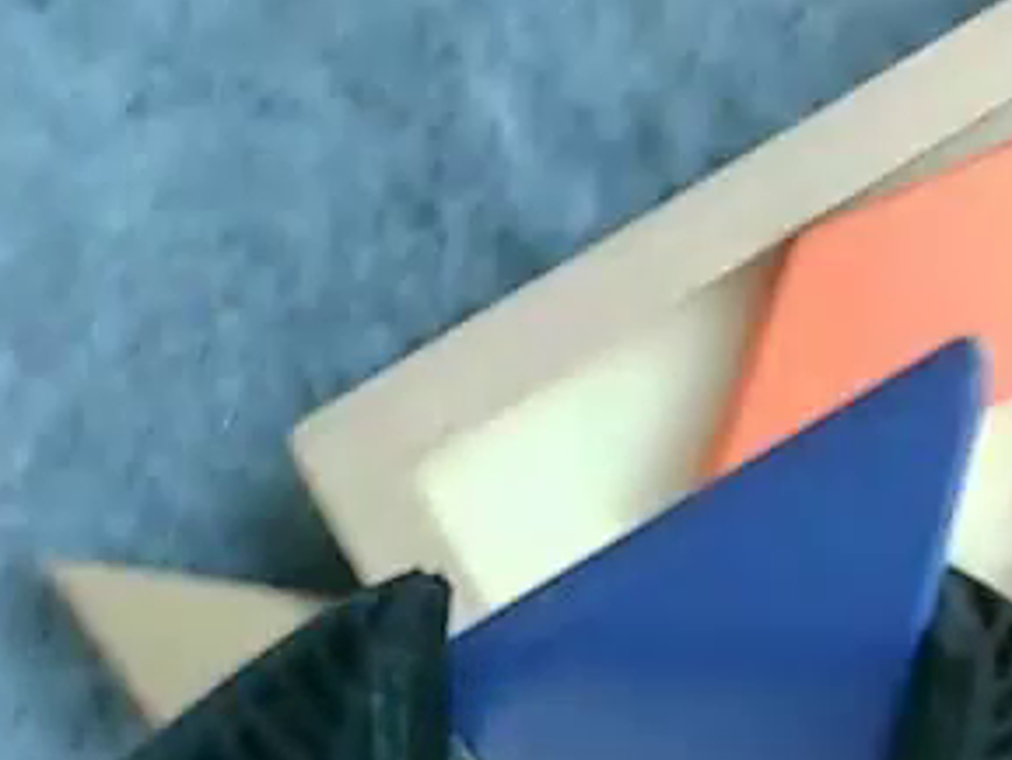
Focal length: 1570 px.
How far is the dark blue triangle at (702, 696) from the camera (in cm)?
11.2
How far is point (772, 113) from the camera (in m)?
0.184
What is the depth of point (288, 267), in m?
0.178
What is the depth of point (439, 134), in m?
0.180
